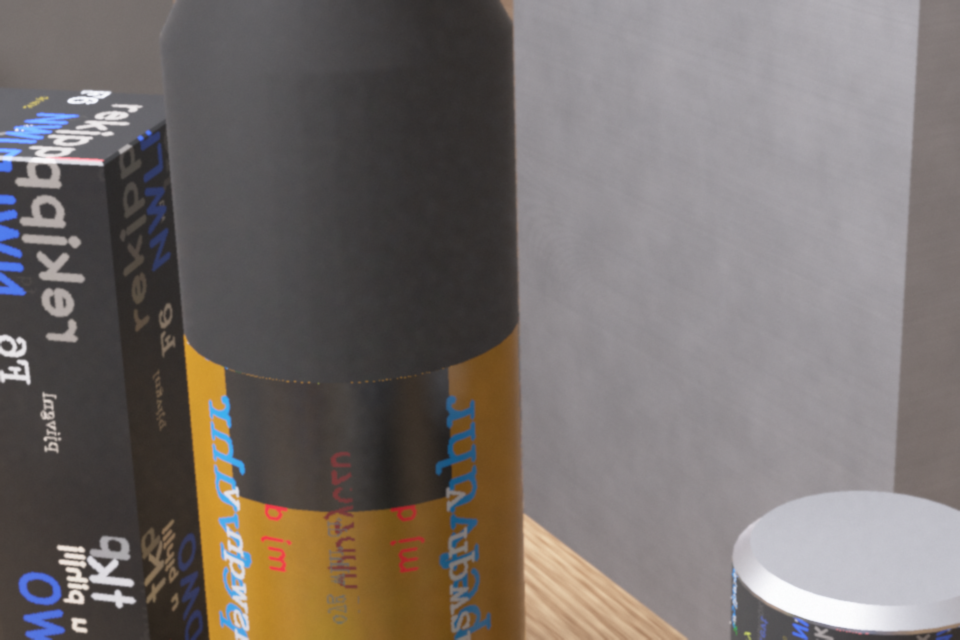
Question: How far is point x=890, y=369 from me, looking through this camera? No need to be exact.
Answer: 1.26 metres.

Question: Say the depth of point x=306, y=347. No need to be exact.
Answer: 0.49 metres.

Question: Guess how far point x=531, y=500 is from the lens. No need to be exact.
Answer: 1.73 metres.

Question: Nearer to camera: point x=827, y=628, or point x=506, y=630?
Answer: Point x=827, y=628.

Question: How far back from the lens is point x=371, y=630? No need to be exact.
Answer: 0.51 metres.

